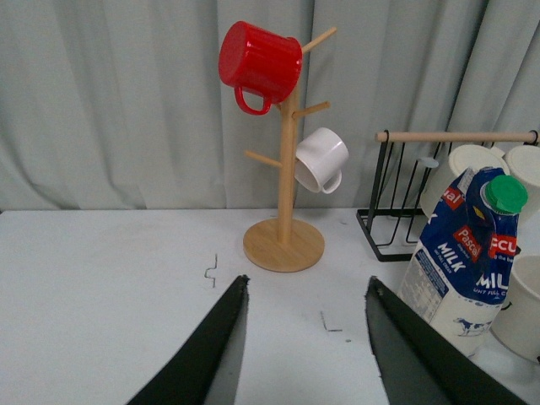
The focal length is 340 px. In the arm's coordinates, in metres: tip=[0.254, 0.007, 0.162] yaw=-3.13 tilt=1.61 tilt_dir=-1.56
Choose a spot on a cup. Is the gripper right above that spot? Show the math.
Cup: at (321, 153)
Spot straight below the gripper: below the picture
Offset right in the picture: about 0.065 m
Offset up in the picture: about 0.352 m
Picture right, in the arm's axes = (cos(yaw), sin(yaw)) = (cos(-3.13), sin(-3.13)) = (-1.000, -0.012)
Picture up, in the arm's axes = (-sin(yaw), cos(yaw)) = (0.012, -1.000)
Move = offset right * picture right + offset up * picture up = 0.065 * (-1.000, -0.012) + 0.352 * (0.012, -1.000) = (-0.061, -0.353) m
New position = tip + move = (0.254, 0.007) + (-0.061, -0.353) = (0.193, -0.346) m
Length of the move = sqrt((-0.061)^2 + (-0.353)^2) = 0.358 m
Lined up (within 0.02 m)? 0.358 >= 0.02, so no
